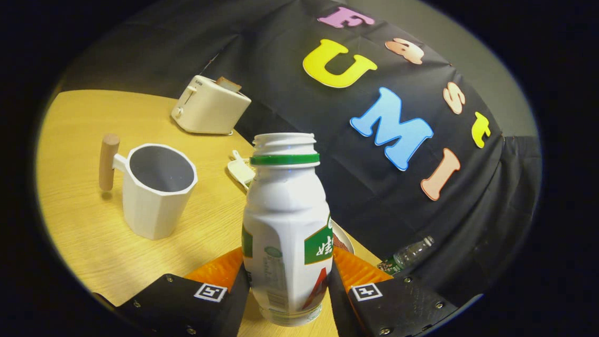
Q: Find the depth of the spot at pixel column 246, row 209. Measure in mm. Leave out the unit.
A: 92
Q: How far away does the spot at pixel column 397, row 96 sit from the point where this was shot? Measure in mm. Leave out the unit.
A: 666
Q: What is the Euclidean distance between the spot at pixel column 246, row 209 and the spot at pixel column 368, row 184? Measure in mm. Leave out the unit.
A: 728
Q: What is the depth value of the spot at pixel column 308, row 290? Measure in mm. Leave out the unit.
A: 85
